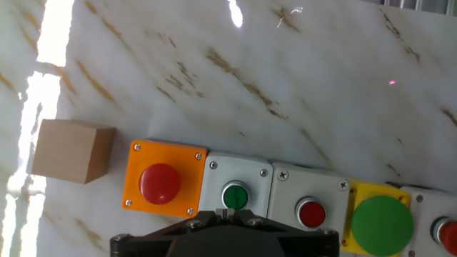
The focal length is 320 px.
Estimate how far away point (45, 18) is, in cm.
39.1
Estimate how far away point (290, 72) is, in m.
0.40
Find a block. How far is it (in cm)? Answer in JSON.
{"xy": [75, 142], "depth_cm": 33.7}
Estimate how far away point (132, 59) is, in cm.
39.4
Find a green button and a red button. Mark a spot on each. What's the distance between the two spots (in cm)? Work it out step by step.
Green button: pixel (383, 225), depth ≈ 31.4 cm
Red button: pixel (159, 179), depth ≈ 30.9 cm
Difference across the image ≈ 22.0 cm
Depth difference = 31.4 − 30.9 = 0.5 cm
Distance = √(difference across the image² + depth difference²) = √(22.0² + 0.5²) = 22.0 cm
